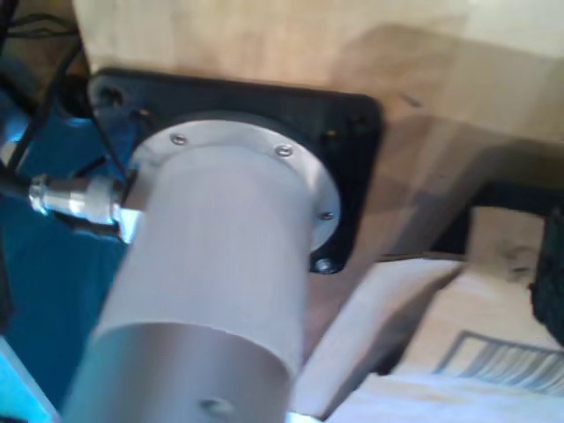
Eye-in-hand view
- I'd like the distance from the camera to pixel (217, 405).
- ~7.4 in
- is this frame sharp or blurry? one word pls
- Blurry
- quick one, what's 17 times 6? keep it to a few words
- It's 102
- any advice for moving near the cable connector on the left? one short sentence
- Keep clear of the connector and its cable so you don't snag or pull on them.
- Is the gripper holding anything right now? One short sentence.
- No gripper or held object can be made out in this view.
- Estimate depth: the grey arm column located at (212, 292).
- ~8.4 in
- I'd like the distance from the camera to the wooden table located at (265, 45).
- ~9.6 in
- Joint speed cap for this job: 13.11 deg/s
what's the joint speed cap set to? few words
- 13.11 deg/s
